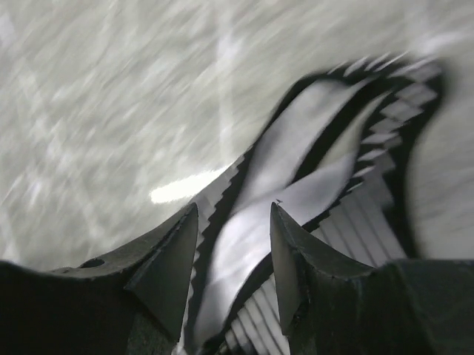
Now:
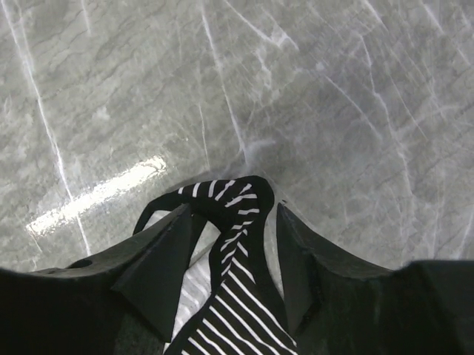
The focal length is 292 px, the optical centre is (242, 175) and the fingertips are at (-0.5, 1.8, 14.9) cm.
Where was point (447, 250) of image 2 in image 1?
out of view
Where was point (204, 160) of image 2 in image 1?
[369, 50]
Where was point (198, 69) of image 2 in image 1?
out of view
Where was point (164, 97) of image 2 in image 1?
out of view
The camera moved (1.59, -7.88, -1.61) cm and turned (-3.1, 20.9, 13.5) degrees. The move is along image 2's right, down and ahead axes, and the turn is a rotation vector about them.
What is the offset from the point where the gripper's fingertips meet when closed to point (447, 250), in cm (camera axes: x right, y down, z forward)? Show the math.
Match in image 1: out of view, so can't triangulate
Depth ≈ 21.2 cm
Right of the camera ≈ 15.1 cm
Down from the camera ≈ 5.5 cm
Offset = (right, down, depth) − fingertips = (15.1, 5.5, 21.2) − (-0.5, 1.8, 14.9) = (15.6, 3.7, 6.3) cm
If I closed now, would that point be between the fingertips? no
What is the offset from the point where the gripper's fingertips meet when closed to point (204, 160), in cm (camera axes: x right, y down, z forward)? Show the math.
Match in image 1: (369, 50)
Lens distortion: small
Without the rotation = (369, 50) rotated by (3.1, -20.9, -13.5) degrees = (226, 27)
Parallax in y = 27 − 160 = -133 px
Pixels from centre = 27 − 175 = -148 px
Depth = (focal length × move down − pixels from centre × move ahead) ÷ parallax = (292 × (-7.88) − (-148) × (-1.61)) ÷ (-133) = (-2300.96 − 238.28) ÷ (-133) = -2539.24 ÷ (-133) = 19.1 cm
Right of the camera = (x − centre x) × depth ÷ focal length = (204 − 242) × 19.1 ÷ 292 = -2.5 cm
Down from the camera = (y − centre y) × depth ÷ focal length = (160 − 175) × 19.1 ÷ 292 = -1.0 cm
Offset = (right, down, depth) − fingertips = (-2.5, -1.0, 19.1) − (-0.5, 1.8, 14.9) = (-2.0, -2.8, 4.2) cm
If I closed now, would that point be between the fingertips? no
